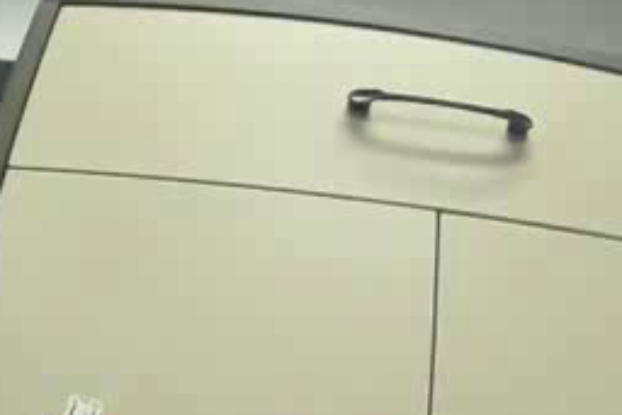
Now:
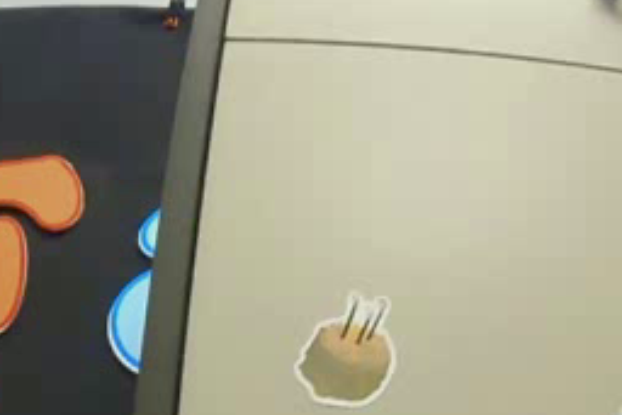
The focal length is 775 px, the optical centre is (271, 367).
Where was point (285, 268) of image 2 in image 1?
[25, 371]
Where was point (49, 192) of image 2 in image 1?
out of view
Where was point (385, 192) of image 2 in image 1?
[111, 312]
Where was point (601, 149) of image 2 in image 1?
[308, 273]
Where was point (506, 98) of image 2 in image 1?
[232, 225]
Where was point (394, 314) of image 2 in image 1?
out of view
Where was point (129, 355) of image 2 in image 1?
out of view
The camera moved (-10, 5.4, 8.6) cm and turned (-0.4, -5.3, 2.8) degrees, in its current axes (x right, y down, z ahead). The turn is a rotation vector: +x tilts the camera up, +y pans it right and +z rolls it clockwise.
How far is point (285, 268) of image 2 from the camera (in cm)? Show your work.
Same point in image 1: (25, 371)
Lens distortion: too large to triangulate
Estimated depth ≈ 32.6 cm
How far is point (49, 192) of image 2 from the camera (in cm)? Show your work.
Same point in image 1: out of view, so can't triangulate
Estimated depth ≈ 78.7 cm
